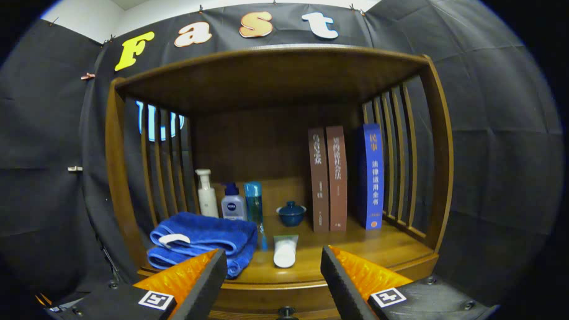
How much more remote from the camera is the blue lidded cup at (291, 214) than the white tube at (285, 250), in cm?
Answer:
15.9 cm.
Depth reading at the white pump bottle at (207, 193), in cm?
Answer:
46.8 cm.
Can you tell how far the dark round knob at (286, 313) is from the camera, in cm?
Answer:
22.7 cm.
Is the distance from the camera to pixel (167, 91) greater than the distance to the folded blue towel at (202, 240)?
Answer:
Yep.
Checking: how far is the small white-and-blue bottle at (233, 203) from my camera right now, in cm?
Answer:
48.4 cm.
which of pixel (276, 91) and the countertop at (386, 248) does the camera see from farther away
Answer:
Pixel (276, 91).
